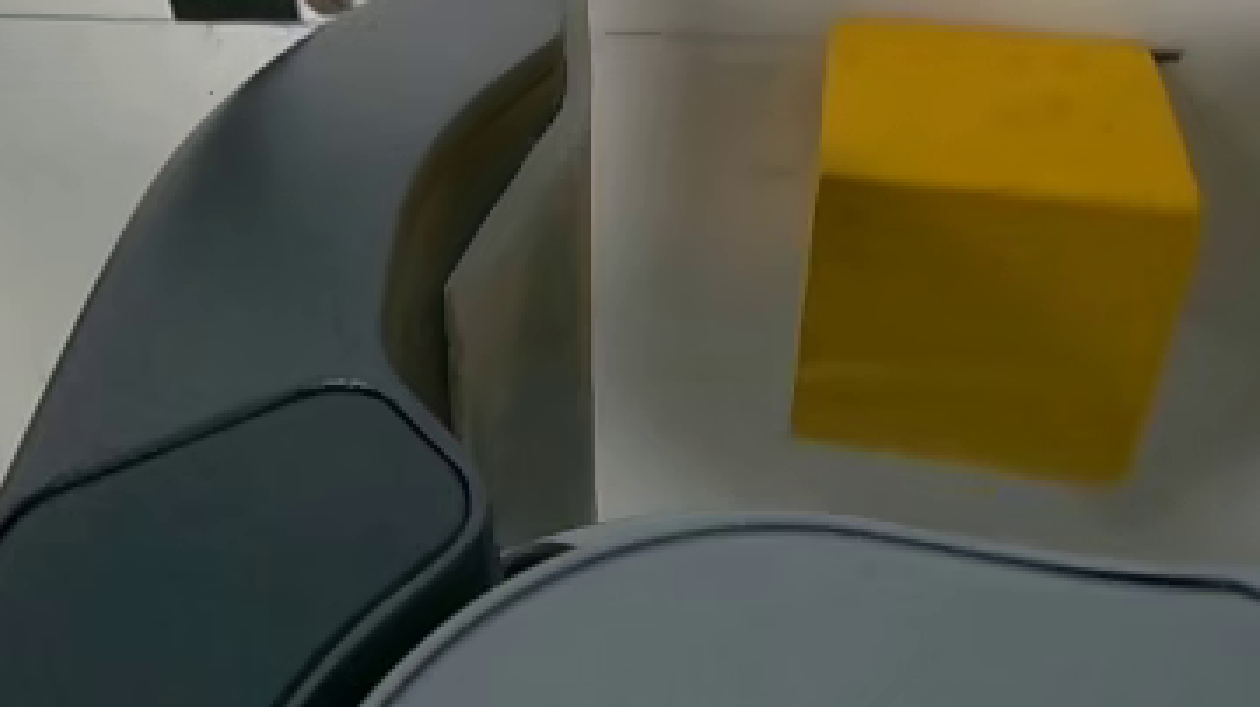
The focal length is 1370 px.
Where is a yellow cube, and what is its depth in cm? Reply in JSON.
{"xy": [1006, 201], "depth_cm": 13.9}
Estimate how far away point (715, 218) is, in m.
0.194
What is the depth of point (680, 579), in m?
0.062
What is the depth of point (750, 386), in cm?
20.8
